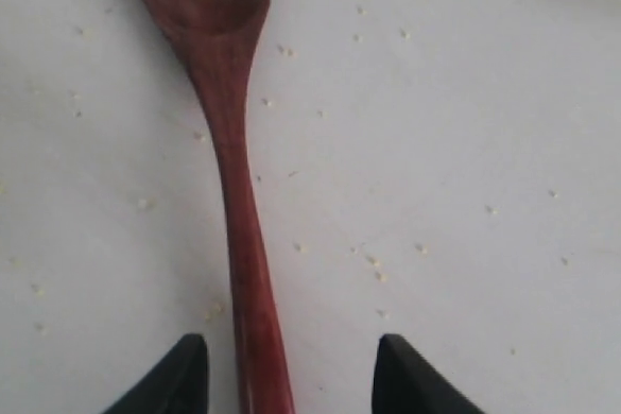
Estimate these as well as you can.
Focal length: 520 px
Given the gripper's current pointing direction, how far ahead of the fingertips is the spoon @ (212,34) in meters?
0.067

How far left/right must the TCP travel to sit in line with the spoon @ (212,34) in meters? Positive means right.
-0.024

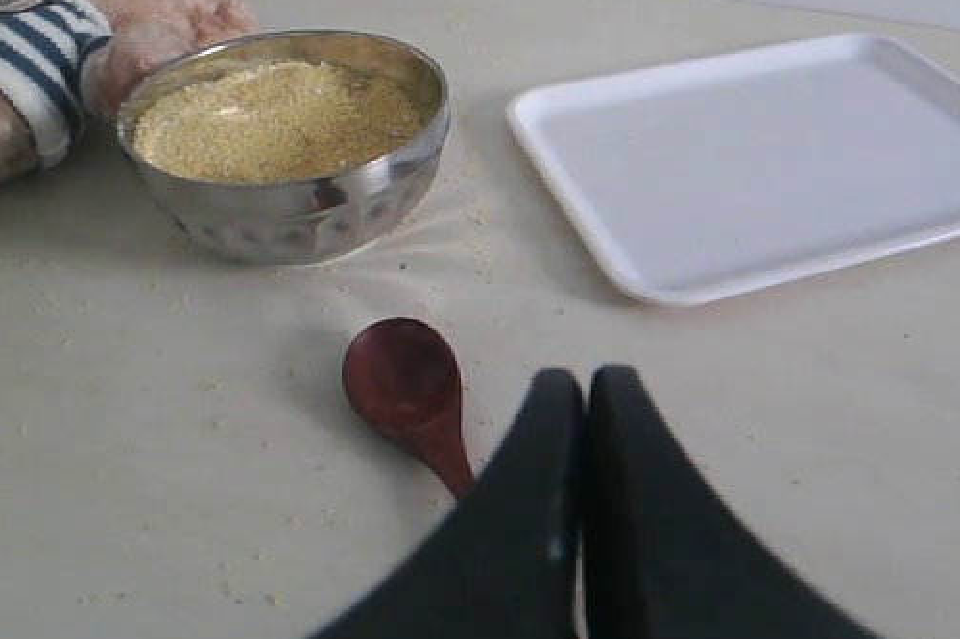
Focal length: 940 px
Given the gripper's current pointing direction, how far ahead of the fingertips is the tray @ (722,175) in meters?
0.353

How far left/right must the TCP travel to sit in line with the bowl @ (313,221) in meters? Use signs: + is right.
-0.107

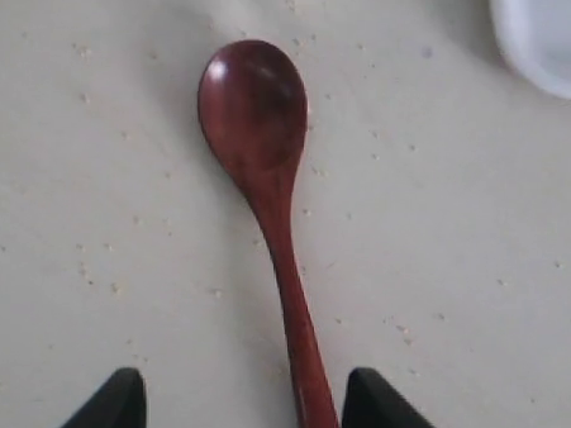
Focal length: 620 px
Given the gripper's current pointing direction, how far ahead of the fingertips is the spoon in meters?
0.146

